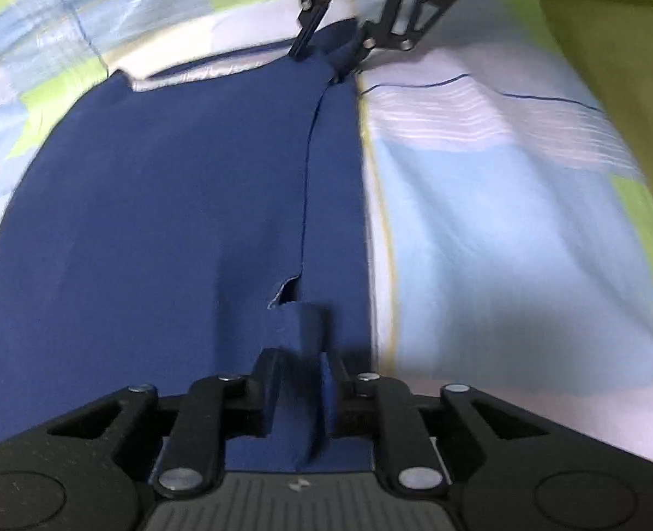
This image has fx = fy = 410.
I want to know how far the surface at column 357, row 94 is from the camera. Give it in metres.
It's 0.234 m away.
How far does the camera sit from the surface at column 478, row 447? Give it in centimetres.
Maybe 6.8 cm.
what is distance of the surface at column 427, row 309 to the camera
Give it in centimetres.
It's roughly 15.8 cm from the lens.
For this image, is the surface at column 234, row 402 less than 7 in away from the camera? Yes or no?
Yes.
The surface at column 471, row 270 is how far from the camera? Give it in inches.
About 6.3 in.
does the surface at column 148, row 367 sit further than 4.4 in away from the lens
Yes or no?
Yes.
